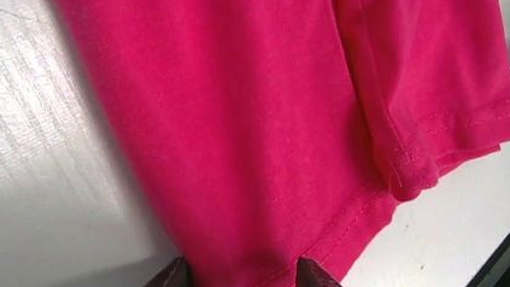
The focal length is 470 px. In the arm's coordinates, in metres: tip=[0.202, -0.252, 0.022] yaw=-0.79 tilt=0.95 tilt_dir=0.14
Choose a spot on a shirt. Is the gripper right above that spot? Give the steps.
Shirt: at (280, 98)
Spot straight below the gripper: (240, 267)
Offset right in the image: about 0.015 m
Offset up in the image: about 0.053 m
Image right, in the arm's axes = (cos(yaw), sin(yaw)) = (cos(-0.79), sin(-0.79)) = (0.704, -0.710)
Image up, in the arm's axes = (-sin(yaw), cos(yaw)) = (0.710, 0.704)
Move = offset right * image right + offset up * image up = 0.015 * (0.704, -0.710) + 0.053 * (0.710, 0.704) = (0.048, 0.027) m
Goal = tip + move = (0.202, -0.252) + (0.048, 0.027) = (0.250, -0.225) m
Distance to move = sqrt(0.048^2 + 0.027^2) = 0.055 m
Lined up (within 0.02 m)? 0.055 >= 0.02, so no
